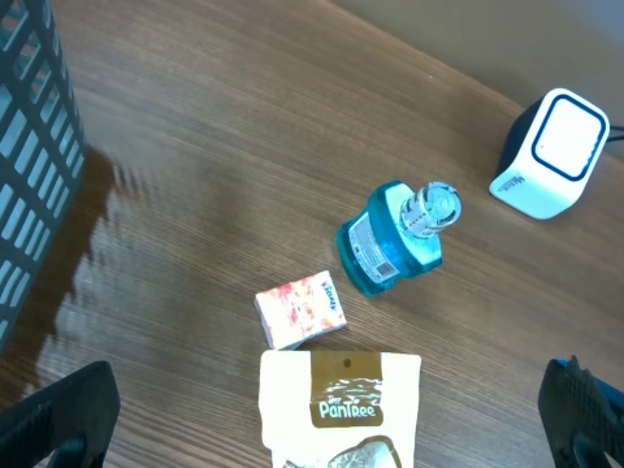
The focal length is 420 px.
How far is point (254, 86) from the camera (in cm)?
47.1
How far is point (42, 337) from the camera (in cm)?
34.8
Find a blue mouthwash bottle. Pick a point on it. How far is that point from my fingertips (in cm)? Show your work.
Where the fingertips would meet: at (326, 384), depth ≈ 9.5 cm
Blue mouthwash bottle: at (386, 239), depth ≈ 32.3 cm
Forward = object depth − fingertip depth = 32.3 − 9.5 = 22.8 cm
Right of the fingertips ≈ 4.3 cm
Down from the fingertips ≈ -3.0 cm
Total distance = √(forward² + right² + down²) = √(22.8² + 4.3² + (-3.0)²) = 23.4 cm
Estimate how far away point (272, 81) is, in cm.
47.9
